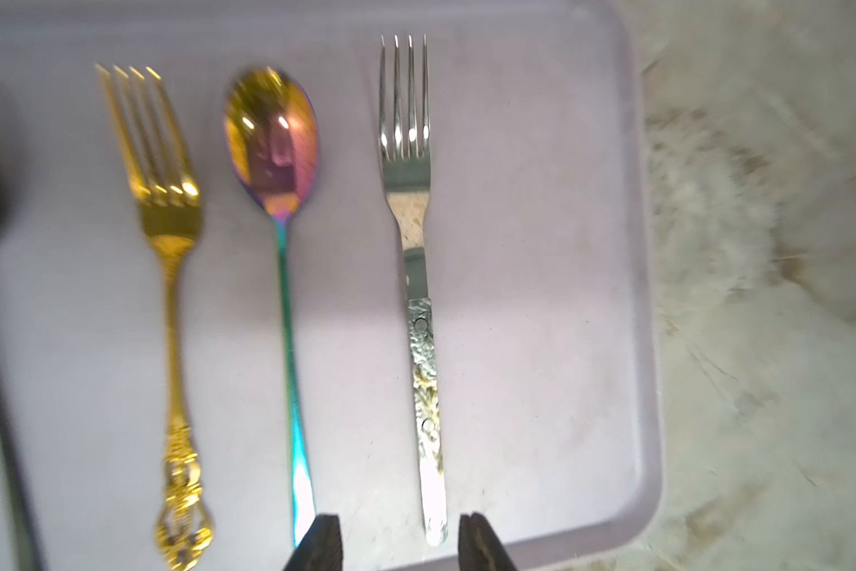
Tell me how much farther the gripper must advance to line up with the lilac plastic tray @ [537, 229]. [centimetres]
12.4cm
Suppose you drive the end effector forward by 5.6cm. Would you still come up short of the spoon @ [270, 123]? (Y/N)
Y
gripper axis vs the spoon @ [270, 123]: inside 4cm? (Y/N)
N
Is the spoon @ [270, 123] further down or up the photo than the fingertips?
Up
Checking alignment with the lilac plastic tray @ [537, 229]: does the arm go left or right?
Right
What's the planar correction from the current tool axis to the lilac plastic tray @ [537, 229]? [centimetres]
Right: 6.6cm; up: 3.9cm
